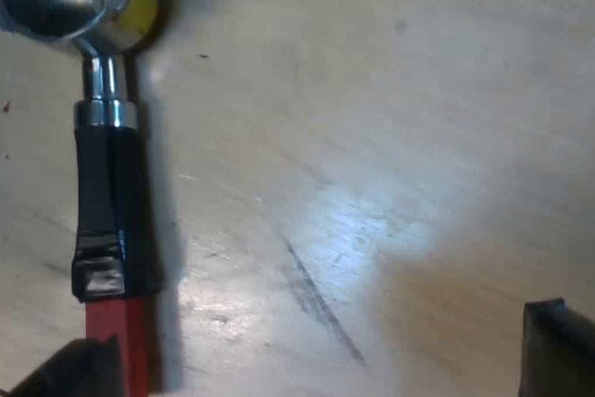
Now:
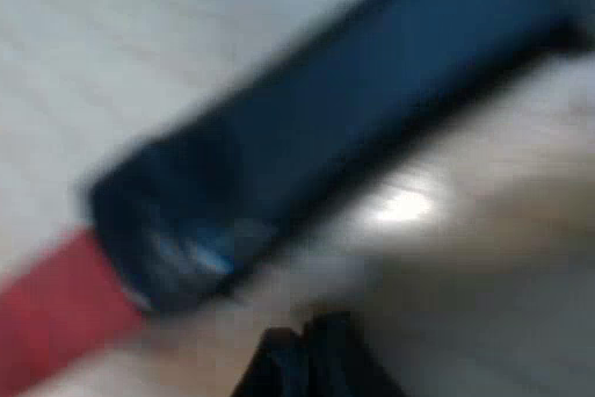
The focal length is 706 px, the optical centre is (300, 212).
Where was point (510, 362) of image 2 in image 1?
out of view
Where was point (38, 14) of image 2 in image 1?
out of view
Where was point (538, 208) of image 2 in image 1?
out of view
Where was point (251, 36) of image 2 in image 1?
out of view
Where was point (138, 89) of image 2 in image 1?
out of view
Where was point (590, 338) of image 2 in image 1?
out of view
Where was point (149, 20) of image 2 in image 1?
out of view
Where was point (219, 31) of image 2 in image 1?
out of view
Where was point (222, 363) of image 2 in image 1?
out of view
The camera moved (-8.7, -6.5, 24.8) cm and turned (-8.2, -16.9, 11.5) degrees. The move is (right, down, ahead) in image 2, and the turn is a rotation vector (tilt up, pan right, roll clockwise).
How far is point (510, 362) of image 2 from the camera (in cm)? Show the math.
In image 1: out of view, so can't triangulate
Depth by eye ≈ 11.0 cm
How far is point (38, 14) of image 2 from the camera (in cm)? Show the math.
In image 1: out of view, so can't triangulate
Depth by eye ≈ 14.0 cm
